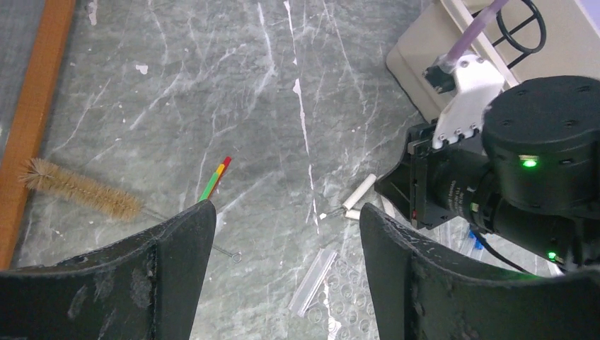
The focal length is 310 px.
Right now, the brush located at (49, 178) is 23.7 centimetres from the gripper tips.
